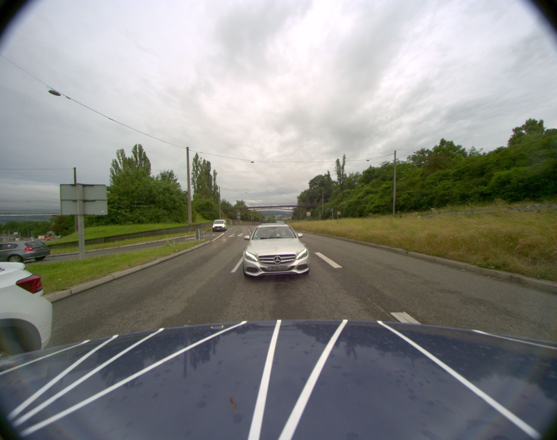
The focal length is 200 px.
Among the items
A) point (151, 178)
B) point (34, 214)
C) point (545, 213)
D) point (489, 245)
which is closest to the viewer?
point (489, 245)

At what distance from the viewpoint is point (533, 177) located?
17.5 metres

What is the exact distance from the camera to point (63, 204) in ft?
30.9

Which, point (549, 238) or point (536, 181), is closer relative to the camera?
point (549, 238)

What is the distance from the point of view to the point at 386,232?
34.4 ft

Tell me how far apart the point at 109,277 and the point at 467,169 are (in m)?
37.3

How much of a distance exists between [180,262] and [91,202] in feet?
18.9

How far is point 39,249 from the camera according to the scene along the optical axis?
1253cm

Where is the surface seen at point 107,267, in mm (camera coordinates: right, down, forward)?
(-6340, 1671, 7228)

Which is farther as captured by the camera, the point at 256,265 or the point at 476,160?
the point at 476,160

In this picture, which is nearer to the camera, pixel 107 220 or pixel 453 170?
pixel 107 220

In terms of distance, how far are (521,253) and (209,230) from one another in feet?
107

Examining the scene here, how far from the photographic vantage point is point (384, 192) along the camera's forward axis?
131ft

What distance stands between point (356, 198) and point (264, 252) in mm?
50054

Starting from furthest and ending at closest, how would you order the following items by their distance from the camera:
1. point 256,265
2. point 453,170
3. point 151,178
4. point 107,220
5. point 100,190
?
1. point 151,178
2. point 453,170
3. point 107,220
4. point 100,190
5. point 256,265

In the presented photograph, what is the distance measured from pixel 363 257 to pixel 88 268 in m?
10.5

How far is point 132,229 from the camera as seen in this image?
70.5 feet

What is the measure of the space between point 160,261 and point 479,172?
34.3m

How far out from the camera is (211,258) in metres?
9.19

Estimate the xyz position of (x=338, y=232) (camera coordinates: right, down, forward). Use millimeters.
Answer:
(4667, 827, 15608)

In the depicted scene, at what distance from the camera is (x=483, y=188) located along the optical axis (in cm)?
2192

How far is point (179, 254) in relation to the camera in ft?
32.6

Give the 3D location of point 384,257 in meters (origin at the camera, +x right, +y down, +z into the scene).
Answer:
(4.32, 1.44, 8.04)
